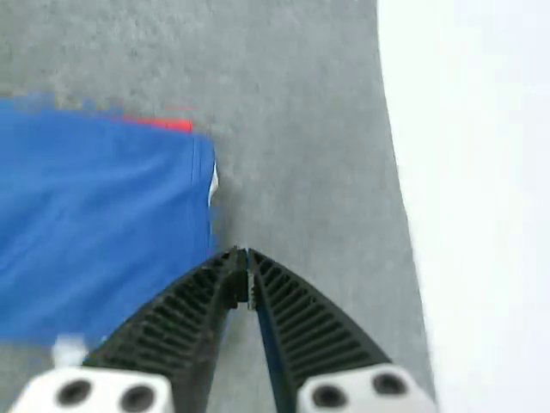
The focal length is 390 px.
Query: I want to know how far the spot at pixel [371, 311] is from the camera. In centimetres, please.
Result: 41.6 centimeters.
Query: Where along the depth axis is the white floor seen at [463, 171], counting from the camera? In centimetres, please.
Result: 41.4 centimeters.
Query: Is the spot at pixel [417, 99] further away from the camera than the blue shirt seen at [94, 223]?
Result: Yes.
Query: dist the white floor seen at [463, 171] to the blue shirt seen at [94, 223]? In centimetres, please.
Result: 35.9 centimeters.
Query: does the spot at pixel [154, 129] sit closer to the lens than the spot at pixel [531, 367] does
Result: Yes.
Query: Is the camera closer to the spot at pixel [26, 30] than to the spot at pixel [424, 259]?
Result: Yes.
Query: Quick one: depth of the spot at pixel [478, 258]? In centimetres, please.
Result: 40.6 centimeters.
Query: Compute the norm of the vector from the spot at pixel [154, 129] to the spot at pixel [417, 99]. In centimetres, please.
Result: 31.7 centimeters.
